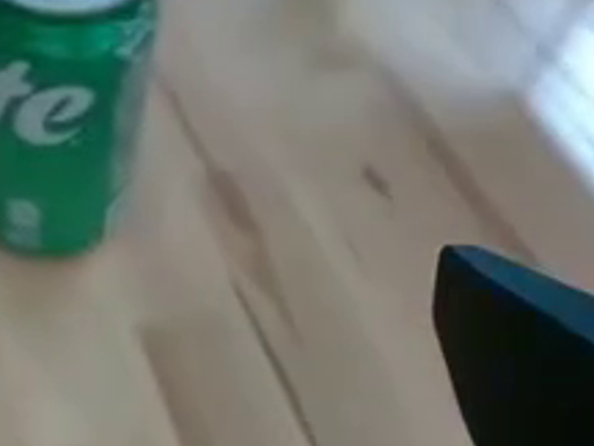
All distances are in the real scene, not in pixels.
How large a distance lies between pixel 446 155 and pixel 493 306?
33.4cm

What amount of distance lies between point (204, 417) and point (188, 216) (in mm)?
87

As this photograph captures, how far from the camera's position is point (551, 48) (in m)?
0.500

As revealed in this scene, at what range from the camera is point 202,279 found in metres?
0.350

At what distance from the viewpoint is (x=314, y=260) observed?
371 mm

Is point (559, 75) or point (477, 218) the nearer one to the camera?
point (477, 218)

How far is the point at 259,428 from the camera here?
319 millimetres

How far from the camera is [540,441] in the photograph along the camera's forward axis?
0.093 m

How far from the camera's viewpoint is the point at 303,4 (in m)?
0.474

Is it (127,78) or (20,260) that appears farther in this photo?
(20,260)

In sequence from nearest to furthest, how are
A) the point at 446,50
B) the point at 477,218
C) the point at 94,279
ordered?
the point at 94,279 → the point at 477,218 → the point at 446,50

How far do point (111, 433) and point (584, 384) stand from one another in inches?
9.46

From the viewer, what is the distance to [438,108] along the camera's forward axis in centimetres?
44.7

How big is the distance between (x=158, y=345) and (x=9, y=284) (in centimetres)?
6.0

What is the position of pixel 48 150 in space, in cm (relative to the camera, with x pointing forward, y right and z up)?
(28.0, -8.0, 2.3)

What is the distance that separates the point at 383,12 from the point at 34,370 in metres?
0.278

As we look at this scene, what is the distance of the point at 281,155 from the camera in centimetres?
40.1

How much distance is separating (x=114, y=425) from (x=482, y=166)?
21.4cm

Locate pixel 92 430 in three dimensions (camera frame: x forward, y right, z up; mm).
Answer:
(301, -69, -70)

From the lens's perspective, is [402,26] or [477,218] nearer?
[477,218]

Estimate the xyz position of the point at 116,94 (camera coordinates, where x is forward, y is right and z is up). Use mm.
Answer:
(273, -56, 40)

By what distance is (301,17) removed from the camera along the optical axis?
0.465 m

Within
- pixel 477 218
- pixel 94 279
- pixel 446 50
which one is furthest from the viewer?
pixel 446 50
